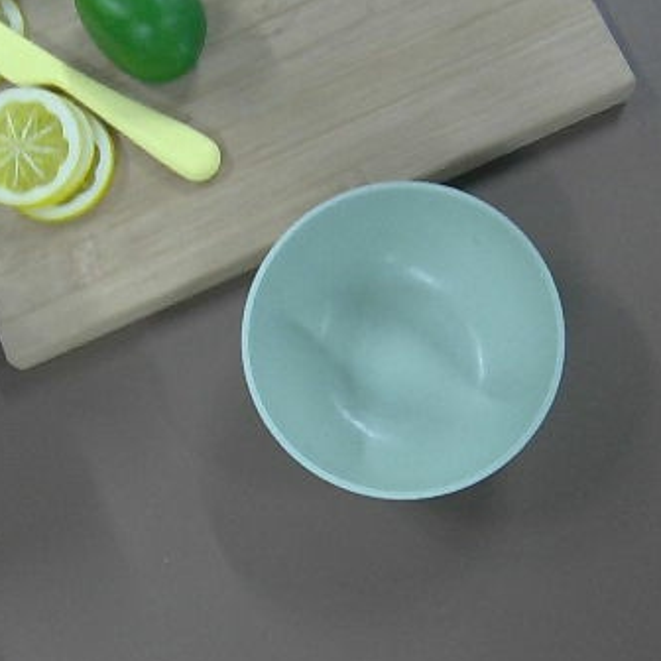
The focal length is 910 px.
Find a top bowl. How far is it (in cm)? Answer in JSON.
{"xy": [406, 325], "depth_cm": 44.1}
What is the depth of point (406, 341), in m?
0.440
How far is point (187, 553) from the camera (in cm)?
42.9
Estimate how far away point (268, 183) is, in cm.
44.6
